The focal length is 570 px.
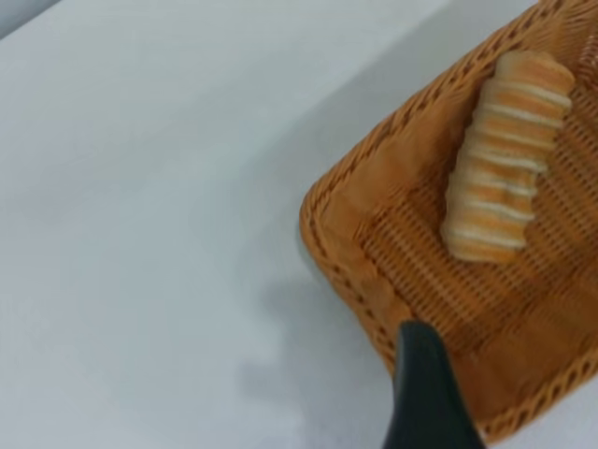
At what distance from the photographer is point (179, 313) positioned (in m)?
0.430

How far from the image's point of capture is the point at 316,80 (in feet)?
1.490

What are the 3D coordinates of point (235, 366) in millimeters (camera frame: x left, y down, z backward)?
(51, 99, -420)

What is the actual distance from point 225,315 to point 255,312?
0.023 m

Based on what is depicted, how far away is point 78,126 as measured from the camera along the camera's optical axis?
461 mm

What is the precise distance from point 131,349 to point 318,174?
0.629 feet

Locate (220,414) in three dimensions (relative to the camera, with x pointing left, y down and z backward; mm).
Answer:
(61, 132, -414)

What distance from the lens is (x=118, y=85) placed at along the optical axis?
18.32 inches

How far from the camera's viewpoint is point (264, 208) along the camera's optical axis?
0.441m

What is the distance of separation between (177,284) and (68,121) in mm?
162

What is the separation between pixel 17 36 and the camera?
479mm

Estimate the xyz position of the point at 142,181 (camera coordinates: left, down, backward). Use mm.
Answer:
(128, -38, -450)

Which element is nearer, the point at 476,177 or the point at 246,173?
the point at 476,177

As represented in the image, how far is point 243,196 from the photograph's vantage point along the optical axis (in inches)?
17.45

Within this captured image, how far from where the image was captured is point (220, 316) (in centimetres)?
42.8

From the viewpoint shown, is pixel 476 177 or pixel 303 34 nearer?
pixel 476 177

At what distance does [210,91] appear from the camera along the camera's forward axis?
0.460 metres

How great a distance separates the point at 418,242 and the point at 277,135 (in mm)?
138

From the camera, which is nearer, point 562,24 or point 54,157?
point 562,24

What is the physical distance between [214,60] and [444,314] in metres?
0.268

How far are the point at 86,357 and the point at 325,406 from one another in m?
0.180
